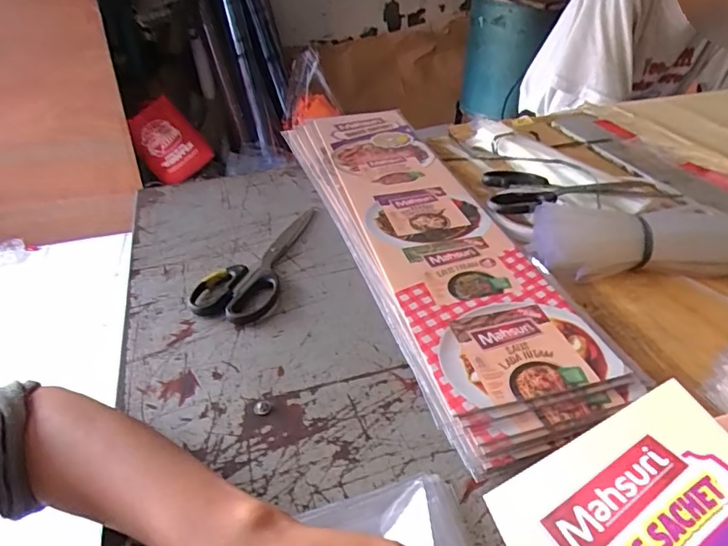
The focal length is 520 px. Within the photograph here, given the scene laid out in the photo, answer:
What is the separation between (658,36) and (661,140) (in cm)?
35.9

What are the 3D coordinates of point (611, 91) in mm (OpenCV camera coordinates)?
(452, -331, 946)

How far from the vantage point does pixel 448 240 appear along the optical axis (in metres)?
0.490

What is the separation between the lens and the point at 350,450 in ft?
1.099

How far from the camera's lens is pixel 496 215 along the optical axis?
20.59 inches

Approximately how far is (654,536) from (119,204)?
2.036 metres

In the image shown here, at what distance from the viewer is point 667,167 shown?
626 millimetres

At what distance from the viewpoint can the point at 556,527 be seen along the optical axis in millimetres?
271

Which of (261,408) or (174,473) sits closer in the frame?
(174,473)

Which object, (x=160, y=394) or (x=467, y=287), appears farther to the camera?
(x=467, y=287)

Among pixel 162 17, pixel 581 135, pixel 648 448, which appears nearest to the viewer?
pixel 648 448

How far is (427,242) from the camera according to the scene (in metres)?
0.490

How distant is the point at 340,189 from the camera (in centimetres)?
59.3

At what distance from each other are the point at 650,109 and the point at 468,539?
728 mm

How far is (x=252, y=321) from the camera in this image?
0.436 metres

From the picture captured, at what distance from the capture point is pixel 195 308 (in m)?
0.448

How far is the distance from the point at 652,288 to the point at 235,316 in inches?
13.96

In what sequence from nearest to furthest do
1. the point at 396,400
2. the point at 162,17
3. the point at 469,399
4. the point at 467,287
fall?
1. the point at 469,399
2. the point at 396,400
3. the point at 467,287
4. the point at 162,17

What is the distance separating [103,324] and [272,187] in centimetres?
177.2

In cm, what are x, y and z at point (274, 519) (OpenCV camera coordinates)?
(-4.2, 11.6, 24.4)

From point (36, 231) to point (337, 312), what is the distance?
182.4cm

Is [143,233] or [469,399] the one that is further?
[143,233]

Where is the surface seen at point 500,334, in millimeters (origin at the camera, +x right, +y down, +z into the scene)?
(100, 45, 381)
